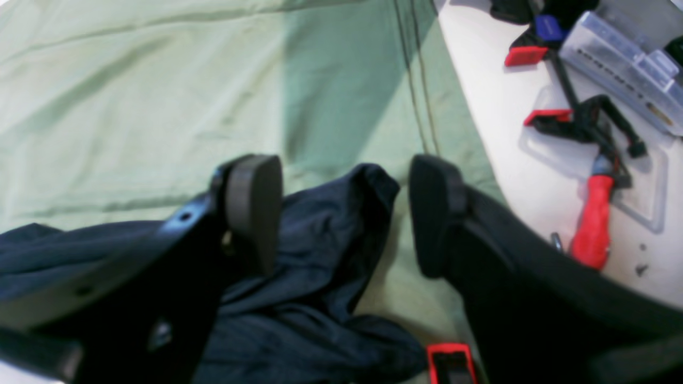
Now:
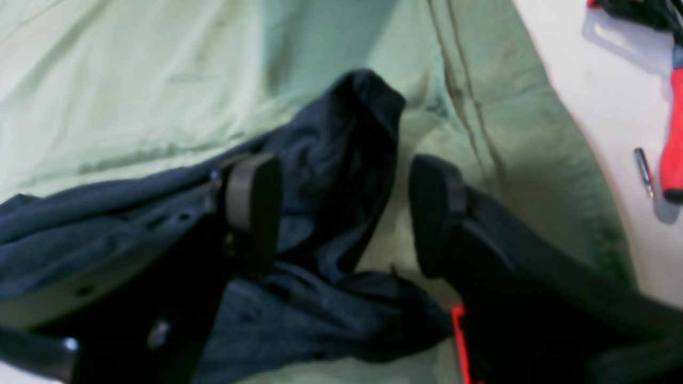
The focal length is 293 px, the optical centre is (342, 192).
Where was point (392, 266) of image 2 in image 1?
[382, 311]
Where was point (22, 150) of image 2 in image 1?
[39, 180]
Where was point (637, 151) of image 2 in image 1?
[553, 235]
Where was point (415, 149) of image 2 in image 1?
[401, 218]
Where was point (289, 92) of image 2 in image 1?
[304, 160]
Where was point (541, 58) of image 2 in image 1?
[491, 159]
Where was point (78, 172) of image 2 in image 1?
[104, 209]
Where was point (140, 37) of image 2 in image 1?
[171, 93]
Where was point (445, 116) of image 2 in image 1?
hidden
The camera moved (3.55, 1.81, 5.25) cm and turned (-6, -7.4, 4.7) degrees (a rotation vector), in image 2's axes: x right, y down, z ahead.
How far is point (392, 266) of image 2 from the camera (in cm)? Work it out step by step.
In image 1: (382, 311)
Lens distortion: small
Corrected for the turn = (382, 311) rotated by (6, 7.4, -4.7) degrees = (428, 274)
Shift in x = 428 - 392 = 36 px
Pixels from centre = 428 - 342 = 86 px
Depth = (focal length * move right - pixels from centre * move ahead) / shift = (293 * 3.55 - 86 * 5.25) / 36 = (1040.15 - 451.5) / 36 = 588.65 / 36 = 16.4 cm
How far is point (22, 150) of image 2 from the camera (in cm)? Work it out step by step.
In image 1: (39, 180)
Lens distortion: small
Corrected for the turn = (39, 180) rotated by (6, 7.4, -4.7) degrees = (106, 173)
Shift in x = 106 - 22 = 84 px
Pixels from centre = 106 - 342 = -236 px
Depth = (focal length * move right - pixels from centre * move ahead) / shift = (293 * 3.55 - (-236) * 5.25) / 84 = (1040.15 - (-1239)) / 84 = 2279.15 / 84 = 27.1 cm
